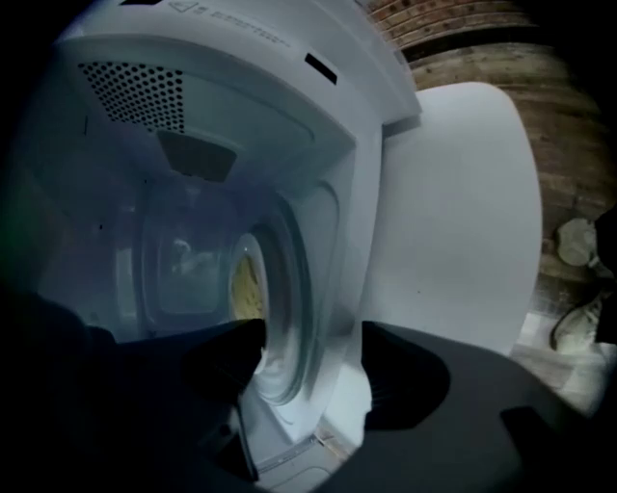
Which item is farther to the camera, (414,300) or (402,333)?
(414,300)

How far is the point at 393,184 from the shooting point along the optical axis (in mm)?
98

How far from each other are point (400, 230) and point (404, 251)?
0.01 meters

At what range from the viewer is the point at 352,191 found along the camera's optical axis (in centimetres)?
7.6

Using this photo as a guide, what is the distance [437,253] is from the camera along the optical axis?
0.07 metres

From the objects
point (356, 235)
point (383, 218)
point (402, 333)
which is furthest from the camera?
point (383, 218)

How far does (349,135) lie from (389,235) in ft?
0.24

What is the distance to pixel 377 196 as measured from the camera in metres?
0.09

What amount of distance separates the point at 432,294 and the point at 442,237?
1.43 inches

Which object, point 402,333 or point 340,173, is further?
point 340,173

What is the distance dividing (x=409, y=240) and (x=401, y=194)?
0.03 m

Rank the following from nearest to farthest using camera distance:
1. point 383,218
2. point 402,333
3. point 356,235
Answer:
point 402,333
point 356,235
point 383,218

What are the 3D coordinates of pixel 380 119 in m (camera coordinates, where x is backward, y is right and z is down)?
(-0.086, 0.056, -0.101)

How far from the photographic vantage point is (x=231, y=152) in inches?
3.88

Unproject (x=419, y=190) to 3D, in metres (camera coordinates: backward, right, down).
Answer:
(-0.084, 0.078, -0.040)

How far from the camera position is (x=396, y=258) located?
0.09 m

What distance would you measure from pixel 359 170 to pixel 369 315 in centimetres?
10.0

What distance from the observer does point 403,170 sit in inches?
3.65

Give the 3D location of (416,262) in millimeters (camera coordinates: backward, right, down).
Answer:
(-83, 71, 10)

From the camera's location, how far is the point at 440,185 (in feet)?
0.24

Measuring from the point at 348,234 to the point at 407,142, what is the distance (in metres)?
0.10

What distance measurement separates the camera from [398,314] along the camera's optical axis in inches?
3.38
